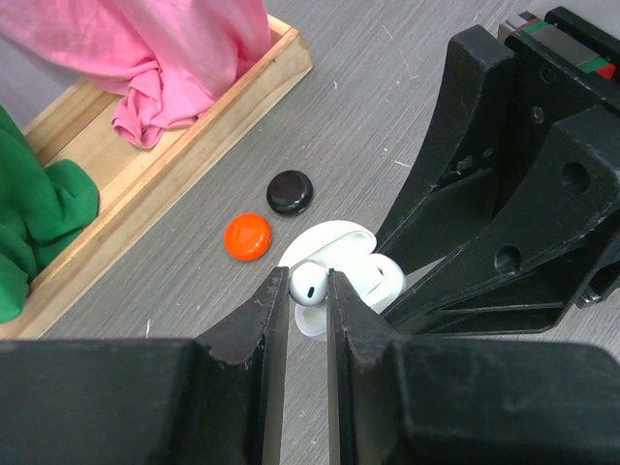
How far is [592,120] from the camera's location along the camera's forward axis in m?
0.088

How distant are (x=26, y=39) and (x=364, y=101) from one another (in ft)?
1.254

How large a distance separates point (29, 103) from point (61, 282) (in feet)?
0.913

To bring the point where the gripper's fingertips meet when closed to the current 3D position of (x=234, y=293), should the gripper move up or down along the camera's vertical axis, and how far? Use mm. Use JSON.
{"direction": "down", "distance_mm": 42}

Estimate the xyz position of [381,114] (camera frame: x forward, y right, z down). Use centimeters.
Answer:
(40.7, 7.6, -12.8)

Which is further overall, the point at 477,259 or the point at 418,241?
the point at 418,241

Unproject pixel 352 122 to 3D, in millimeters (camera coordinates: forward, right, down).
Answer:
(414, 46, -122)

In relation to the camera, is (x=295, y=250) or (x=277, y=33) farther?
(x=277, y=33)

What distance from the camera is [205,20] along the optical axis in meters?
0.345

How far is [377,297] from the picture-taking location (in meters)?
0.147

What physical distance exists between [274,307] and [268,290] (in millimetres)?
16

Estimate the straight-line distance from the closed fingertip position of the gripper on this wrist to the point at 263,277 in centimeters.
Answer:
23.1

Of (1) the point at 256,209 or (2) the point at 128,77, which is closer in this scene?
(1) the point at 256,209

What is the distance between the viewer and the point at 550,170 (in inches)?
3.76

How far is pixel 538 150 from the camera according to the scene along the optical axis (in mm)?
121

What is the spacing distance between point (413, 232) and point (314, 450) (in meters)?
0.233

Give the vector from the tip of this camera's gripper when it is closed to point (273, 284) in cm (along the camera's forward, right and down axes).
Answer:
(-2.6, -1.0, -0.1)

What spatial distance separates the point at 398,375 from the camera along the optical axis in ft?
0.128

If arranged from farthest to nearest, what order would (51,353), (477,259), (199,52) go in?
(199,52) → (477,259) → (51,353)

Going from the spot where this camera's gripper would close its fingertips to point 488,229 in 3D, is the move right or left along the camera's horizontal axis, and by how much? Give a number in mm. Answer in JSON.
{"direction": "right", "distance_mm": 58}

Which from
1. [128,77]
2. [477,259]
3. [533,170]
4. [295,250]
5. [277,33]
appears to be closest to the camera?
[533,170]

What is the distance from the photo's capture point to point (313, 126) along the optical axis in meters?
0.427

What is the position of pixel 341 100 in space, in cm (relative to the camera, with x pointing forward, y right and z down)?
(43.0, 3.5, -15.2)

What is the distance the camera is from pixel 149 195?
41.1 cm

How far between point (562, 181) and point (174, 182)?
397 mm

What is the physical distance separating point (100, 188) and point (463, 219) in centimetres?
46.5

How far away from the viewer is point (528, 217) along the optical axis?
4.15 inches
